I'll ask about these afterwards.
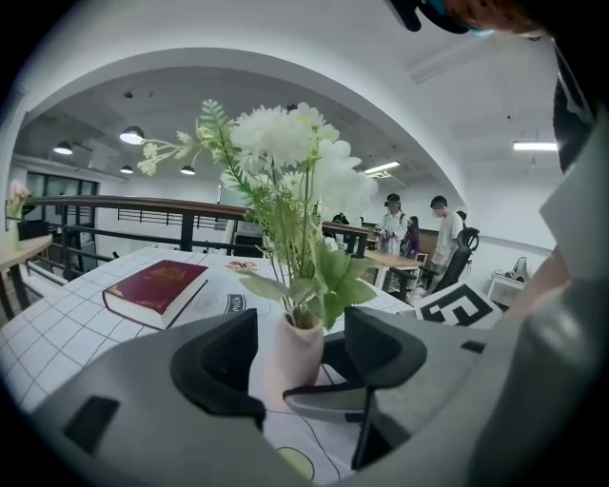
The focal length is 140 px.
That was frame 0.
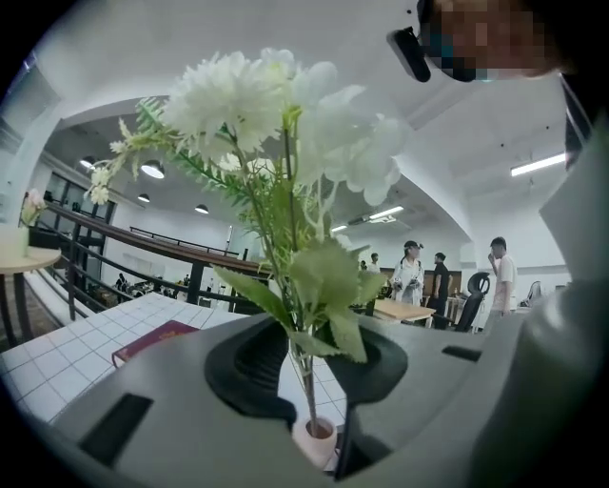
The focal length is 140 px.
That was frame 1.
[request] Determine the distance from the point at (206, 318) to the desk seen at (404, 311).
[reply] Around 157.2 cm.
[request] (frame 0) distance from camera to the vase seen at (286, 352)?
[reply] Around 10.5 cm.
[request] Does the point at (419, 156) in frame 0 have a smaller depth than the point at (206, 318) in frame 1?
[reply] No.
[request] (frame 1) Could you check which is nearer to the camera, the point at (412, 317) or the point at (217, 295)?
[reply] The point at (217, 295).
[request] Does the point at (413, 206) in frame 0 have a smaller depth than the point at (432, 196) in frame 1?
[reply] No.
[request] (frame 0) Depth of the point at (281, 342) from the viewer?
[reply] Around 10.9 cm.
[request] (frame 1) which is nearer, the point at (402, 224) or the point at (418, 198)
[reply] The point at (418, 198).
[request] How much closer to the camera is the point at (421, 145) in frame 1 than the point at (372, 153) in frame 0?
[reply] 175.6 cm.
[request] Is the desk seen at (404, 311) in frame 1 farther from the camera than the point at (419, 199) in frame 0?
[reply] No.
